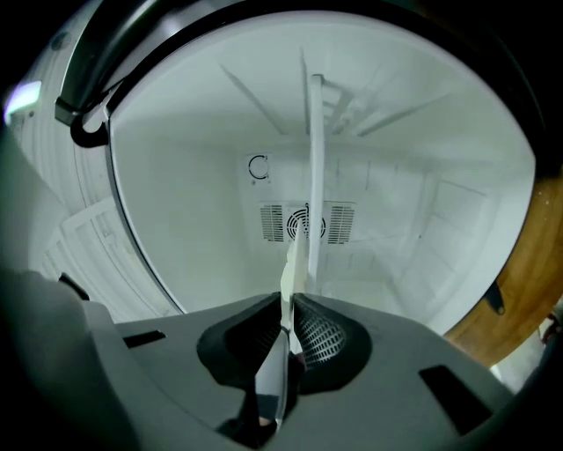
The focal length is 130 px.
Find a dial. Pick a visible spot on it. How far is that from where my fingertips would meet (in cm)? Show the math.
Where the fingertips would meet: at (274, 290), depth: about 10.7 cm
Dial: at (259, 166), depth: about 26.2 cm
Ahead = object depth - fingertip depth = 26.2 - 10.7 = 15.5 cm
Right of the fingertips: about -4.2 cm
Down from the fingertips: about -18.4 cm
Distance = sqrt(ahead^2 + right^2 + down^2) = sqrt(15.5^2 + (-4.2)^2 + (-18.4)^2) = 24.4 cm
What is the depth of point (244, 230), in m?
0.33
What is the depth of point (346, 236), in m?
0.30
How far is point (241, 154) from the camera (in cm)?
25.3
